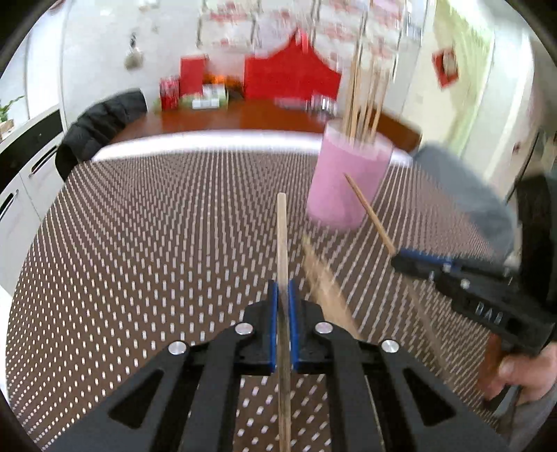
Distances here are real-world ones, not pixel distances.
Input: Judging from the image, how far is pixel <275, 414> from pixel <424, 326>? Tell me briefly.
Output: roughly 182mm
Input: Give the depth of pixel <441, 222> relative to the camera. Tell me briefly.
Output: 327mm, roughly.
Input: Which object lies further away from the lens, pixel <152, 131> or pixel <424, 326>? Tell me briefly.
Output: Pixel <152, 131> is the farther one.
